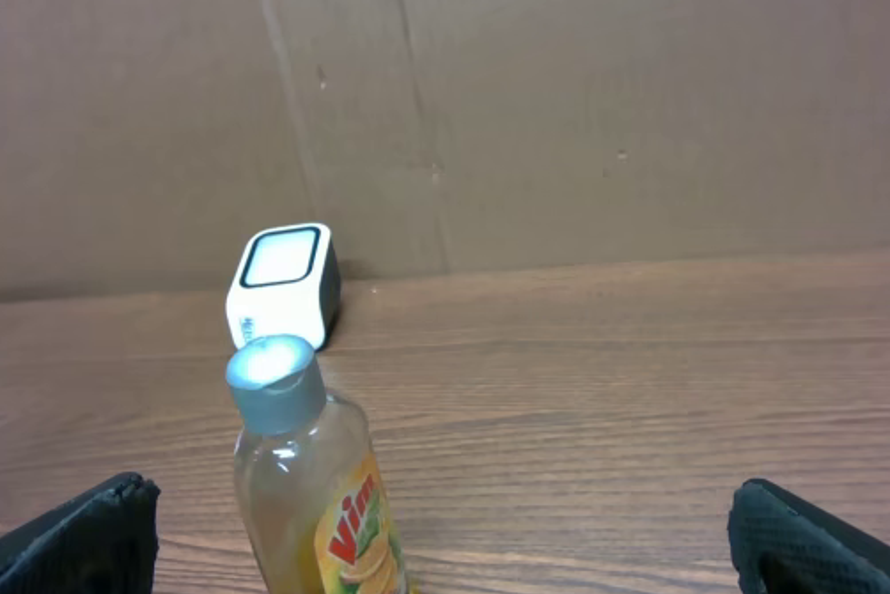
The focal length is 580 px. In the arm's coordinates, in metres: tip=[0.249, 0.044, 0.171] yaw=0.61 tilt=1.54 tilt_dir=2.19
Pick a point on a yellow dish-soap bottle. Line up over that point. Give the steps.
Yellow dish-soap bottle: pixel (309, 483)
Spot straight below the gripper: below the picture
Offset right in the picture ≈ -0.067 m
Offset up in the picture ≈ 0.088 m
Picture right, in the arm's axes = (cos(yaw), sin(yaw)) = (cos(0.61), sin(0.61)) = (0.820, 0.573)
Picture up, in the arm's axes = (-sin(yaw), cos(yaw)) = (-0.573, 0.820)
Move = offset right * picture right + offset up * picture up = -0.067 * (0.820, 0.573) + 0.088 * (-0.573, 0.820) = (-0.105, 0.034) m
New position = tip + move = (0.249, 0.044) + (-0.105, 0.034) = (0.144, 0.078) m
Length of the move = sqrt((-0.105)^2 + 0.034^2) = 0.110 m
Already lined up (within 0.02 m)? 0.110 >= 0.02, so no
